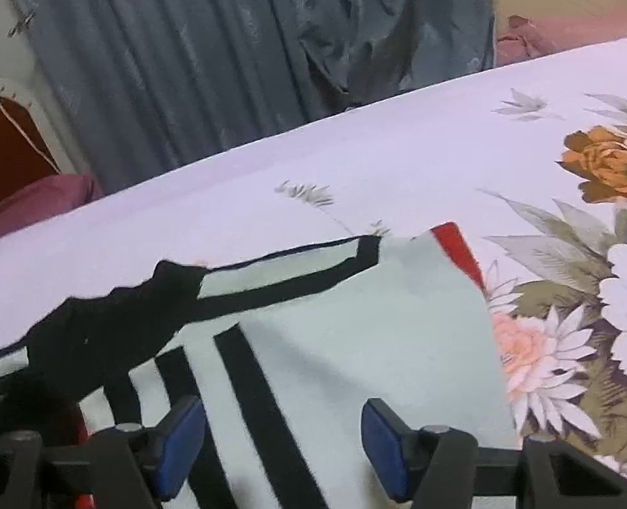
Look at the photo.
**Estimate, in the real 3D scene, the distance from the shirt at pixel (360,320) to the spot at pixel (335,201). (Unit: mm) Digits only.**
144

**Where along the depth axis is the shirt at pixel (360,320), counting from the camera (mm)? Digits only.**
260

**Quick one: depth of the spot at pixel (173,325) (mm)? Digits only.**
313

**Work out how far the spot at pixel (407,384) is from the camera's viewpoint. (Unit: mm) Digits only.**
220

